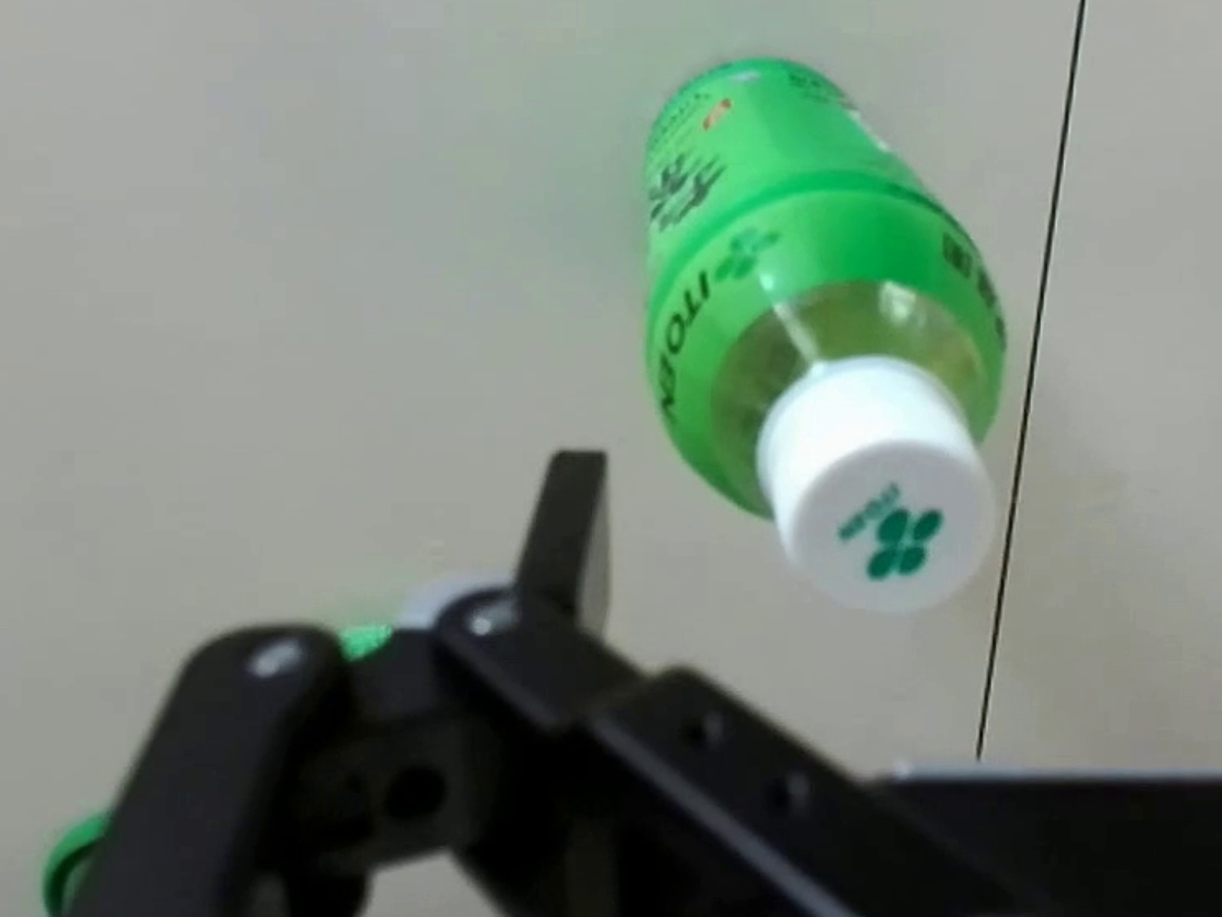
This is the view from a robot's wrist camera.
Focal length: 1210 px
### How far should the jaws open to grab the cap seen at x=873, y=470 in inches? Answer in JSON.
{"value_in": 1.2}

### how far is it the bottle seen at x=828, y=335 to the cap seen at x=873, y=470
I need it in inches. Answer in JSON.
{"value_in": 1.3}

